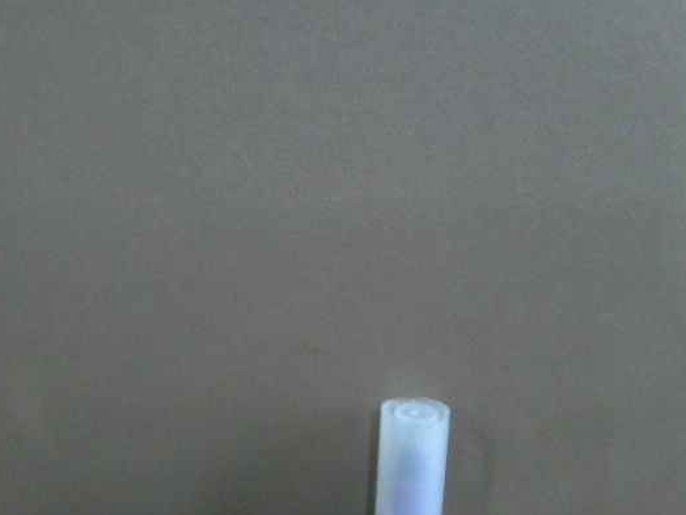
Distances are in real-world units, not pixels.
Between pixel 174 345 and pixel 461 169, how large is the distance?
77 mm

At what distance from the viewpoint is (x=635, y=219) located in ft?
0.464

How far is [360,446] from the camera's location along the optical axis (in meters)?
0.146

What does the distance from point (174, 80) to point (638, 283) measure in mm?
115

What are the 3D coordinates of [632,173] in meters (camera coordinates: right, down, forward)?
(0.066, -0.019, 0.140)

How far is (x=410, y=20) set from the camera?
0.132m

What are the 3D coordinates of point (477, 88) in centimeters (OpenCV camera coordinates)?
(2.9, -3.7, 13.5)

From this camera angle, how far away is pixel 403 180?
0.137 metres

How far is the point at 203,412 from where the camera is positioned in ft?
0.466

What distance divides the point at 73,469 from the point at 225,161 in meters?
0.082

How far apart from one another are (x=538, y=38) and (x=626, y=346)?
0.243 ft

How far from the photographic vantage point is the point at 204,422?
5.61 inches

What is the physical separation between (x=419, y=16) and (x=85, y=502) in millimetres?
137

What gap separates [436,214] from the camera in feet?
0.454

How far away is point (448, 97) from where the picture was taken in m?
0.135

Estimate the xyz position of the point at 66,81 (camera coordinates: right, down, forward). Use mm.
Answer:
(-60, -38, 129)

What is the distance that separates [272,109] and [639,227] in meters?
0.088

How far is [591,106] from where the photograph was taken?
13.7cm
